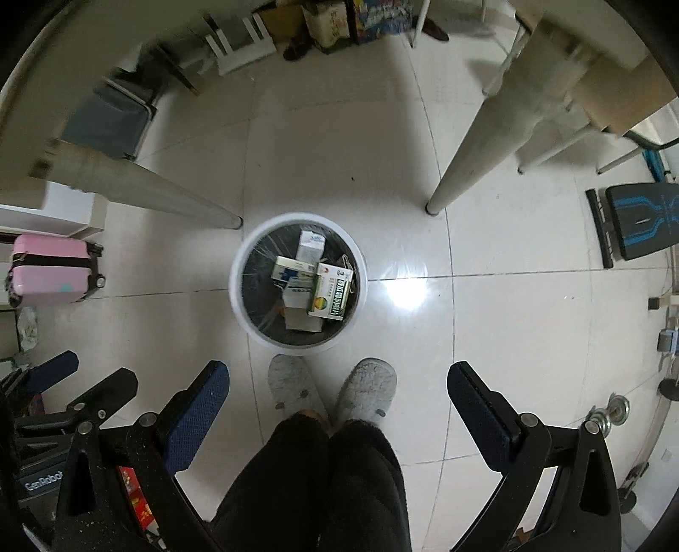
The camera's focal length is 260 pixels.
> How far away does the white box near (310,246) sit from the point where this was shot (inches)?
19.0in
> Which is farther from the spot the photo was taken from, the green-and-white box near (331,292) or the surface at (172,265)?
the surface at (172,265)
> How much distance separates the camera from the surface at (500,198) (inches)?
25.4in
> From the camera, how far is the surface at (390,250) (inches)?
27.0in
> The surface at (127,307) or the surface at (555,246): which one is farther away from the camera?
the surface at (127,307)
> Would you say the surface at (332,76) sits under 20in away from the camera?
nope
